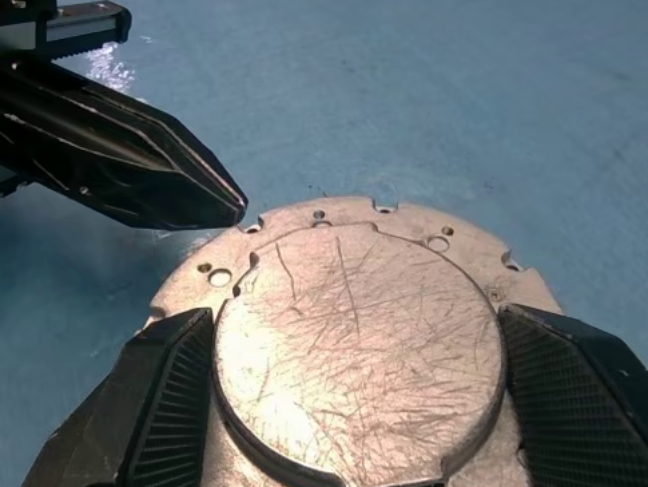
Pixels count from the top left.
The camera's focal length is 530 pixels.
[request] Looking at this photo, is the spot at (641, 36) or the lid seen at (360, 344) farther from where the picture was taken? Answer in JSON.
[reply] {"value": "spot at (641, 36)"}
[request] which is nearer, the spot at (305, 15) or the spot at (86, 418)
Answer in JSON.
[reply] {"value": "spot at (86, 418)"}
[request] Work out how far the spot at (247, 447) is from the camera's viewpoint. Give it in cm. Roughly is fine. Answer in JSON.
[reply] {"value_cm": 9}
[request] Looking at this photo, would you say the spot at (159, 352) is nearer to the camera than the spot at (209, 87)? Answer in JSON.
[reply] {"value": true}
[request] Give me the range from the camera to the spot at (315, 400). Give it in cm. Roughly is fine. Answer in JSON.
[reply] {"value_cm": 9}
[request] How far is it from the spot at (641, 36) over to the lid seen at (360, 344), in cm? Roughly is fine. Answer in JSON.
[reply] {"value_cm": 25}
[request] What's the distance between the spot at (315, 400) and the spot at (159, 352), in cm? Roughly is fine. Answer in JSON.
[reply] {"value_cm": 3}
